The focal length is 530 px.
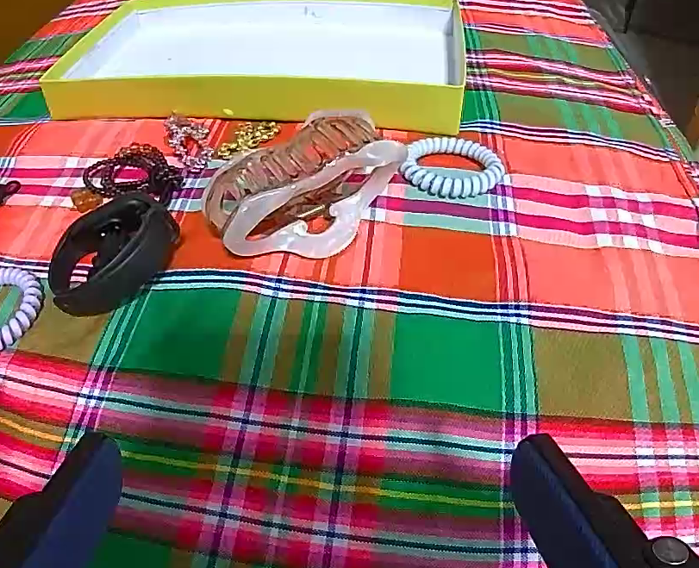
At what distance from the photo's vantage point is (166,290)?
22.7 cm

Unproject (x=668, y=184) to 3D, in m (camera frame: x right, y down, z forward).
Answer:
(0.194, -0.060, 0.275)

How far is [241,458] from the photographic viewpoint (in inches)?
7.01

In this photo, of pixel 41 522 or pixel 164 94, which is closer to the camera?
pixel 41 522

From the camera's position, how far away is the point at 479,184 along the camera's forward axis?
25.8 centimetres

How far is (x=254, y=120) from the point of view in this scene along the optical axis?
31.3 centimetres

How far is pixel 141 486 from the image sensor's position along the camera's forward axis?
6.65 inches

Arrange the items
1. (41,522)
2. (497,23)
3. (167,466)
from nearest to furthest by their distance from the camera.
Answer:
(41,522) < (167,466) < (497,23)

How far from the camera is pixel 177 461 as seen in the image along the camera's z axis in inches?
6.95

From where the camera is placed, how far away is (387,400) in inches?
7.64

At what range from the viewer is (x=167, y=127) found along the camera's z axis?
0.286 m

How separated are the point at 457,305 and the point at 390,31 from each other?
0.875ft

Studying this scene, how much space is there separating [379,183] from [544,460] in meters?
0.164

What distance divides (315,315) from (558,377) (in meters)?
0.103

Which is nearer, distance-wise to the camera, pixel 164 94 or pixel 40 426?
pixel 40 426

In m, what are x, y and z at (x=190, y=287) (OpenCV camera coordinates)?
(-0.070, 0.001, 0.226)

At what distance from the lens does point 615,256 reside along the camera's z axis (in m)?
0.241

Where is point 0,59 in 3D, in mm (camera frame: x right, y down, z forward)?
(-649, -434, 777)

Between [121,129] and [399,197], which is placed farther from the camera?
[121,129]

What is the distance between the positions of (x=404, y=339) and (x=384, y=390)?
25 millimetres

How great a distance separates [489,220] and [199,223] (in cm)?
14.3

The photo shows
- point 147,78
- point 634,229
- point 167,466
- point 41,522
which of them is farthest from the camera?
point 147,78

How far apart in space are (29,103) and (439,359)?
1.204ft
